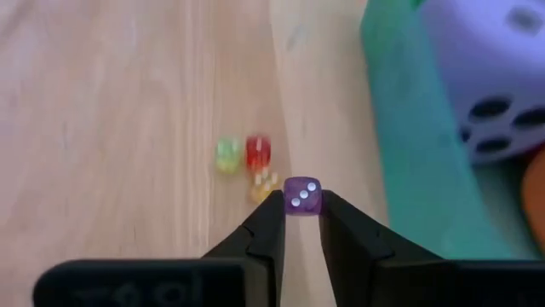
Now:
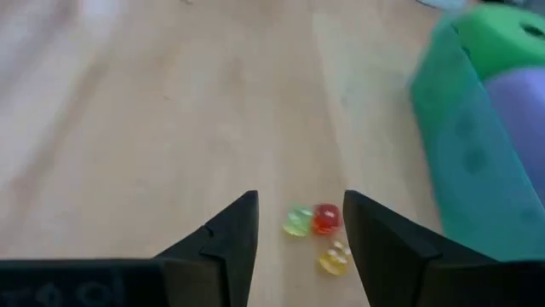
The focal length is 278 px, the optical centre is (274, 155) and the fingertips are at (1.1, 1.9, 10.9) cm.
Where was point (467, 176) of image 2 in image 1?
[400, 102]
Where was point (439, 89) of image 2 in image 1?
[381, 22]
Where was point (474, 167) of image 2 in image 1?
[405, 91]
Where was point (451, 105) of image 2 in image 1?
[390, 35]
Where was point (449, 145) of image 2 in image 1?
[387, 76]
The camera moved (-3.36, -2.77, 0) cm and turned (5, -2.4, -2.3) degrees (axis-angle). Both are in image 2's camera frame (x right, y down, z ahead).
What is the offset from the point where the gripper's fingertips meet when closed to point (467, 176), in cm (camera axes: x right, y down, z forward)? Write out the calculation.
In image 1: (400, 102)
Lens distortion: small
With the camera's turn undone = (400, 102) rotated by (-5, 2.4, 2.3) degrees = (414, 131)
Disparity in x = 414 - 467 = -53 px
Pixels from centre = 414 - 274 = 140 px
Depth = (focal length * move right - pixels from centre * move ahead) / disparity = (278 * (-3.36) - 140 * 0) / (-53) = (-934.08 - 0) / (-53) = -934.08 / (-53) = 17.6 cm
Right of the camera: about 12.4 cm
Down from the camera: about 1.4 cm
Offset = (right, down, depth) - fingertips = (12.4, 1.4, 17.6) - (1.1, 1.9, 10.9) = (11.3, -0.5, 6.7) cm
Is that point where the fingertips would close? no
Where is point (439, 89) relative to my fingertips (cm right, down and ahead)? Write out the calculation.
In image 1: (381, 22)
Lens distortion: small
With the camera's turn undone = (381, 22) rotated by (-5, 2.4, 2.3) degrees = (395, 53)
Disparity in x = 395 - 439 = -44 px
Pixels from centre = 395 - 274 = 121 px
Depth = (focal length * move right - pixels from centre * move ahead) / disparity = (278 * (-3.36) - 121 * 0) / (-44) = (-934.08 - 0) / (-44) = -934.08 / (-44) = 21.2 cm
Right of the camera: about 12.8 cm
Down from the camera: about -5.1 cm
Offset = (right, down, depth) - fingertips = (12.8, -5.1, 21.2) - (1.1, 1.9, 10.9) = (11.7, -7.0, 10.3) cm
Is that point where the fingertips would close? no
